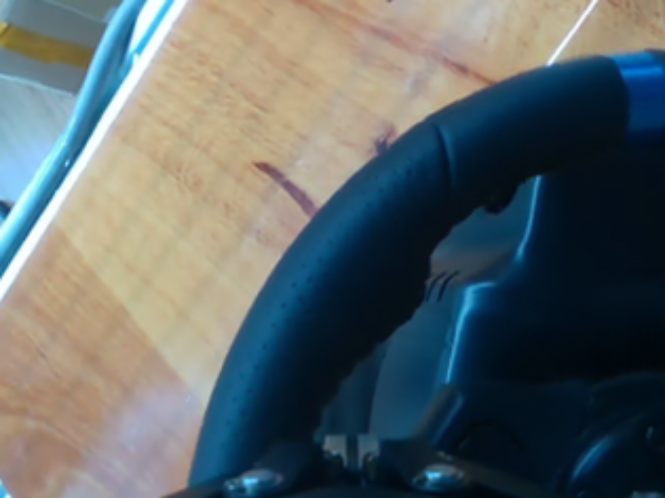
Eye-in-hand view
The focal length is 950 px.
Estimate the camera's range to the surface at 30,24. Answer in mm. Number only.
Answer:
1713
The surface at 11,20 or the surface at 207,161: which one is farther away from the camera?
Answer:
surface at 11,20
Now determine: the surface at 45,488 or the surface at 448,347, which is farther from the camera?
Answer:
surface at 45,488
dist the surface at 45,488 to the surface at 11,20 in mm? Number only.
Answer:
1234
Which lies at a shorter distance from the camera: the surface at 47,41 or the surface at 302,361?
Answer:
surface at 302,361
